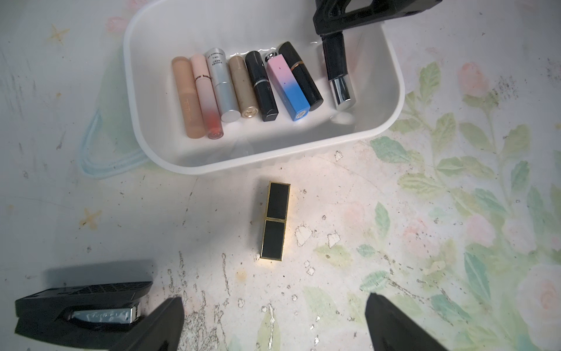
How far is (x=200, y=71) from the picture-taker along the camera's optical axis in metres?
0.22

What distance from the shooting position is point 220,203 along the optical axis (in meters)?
0.22

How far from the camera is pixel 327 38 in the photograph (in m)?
0.20

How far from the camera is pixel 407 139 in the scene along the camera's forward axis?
0.25m

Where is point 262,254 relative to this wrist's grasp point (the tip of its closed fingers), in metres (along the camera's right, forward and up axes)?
(-0.012, 0.103, -0.012)

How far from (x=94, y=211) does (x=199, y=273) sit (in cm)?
12.9

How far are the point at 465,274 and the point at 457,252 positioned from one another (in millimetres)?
24

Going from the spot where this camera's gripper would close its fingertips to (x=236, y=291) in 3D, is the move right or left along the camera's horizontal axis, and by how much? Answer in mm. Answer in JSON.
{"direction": "left", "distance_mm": 40}

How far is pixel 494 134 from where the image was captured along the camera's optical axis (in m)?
0.26

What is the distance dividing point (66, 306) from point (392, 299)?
317mm

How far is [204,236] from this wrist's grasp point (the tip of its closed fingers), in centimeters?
14.2

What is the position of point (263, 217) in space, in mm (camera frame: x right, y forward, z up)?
(-12, 222, -32)

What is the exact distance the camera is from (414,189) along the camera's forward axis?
0.24 meters

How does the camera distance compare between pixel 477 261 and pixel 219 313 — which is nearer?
pixel 219 313

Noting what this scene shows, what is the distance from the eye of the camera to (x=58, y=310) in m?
0.17

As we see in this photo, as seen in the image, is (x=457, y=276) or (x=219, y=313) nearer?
(x=219, y=313)

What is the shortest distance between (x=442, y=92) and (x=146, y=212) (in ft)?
1.30

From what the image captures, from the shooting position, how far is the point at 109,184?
0.22m

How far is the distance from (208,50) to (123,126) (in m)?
0.13

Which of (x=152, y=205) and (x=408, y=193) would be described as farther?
(x=408, y=193)

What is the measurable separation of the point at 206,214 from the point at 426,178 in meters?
0.27

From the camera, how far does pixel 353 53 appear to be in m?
0.23

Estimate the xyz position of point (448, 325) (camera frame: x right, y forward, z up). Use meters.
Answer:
(0.196, 0.218, -0.143)

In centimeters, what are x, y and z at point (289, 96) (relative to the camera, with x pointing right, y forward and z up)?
(1.7, 22.4, 9.8)

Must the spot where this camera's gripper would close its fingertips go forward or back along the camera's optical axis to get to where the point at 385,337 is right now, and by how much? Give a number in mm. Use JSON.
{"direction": "back", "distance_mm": 19}
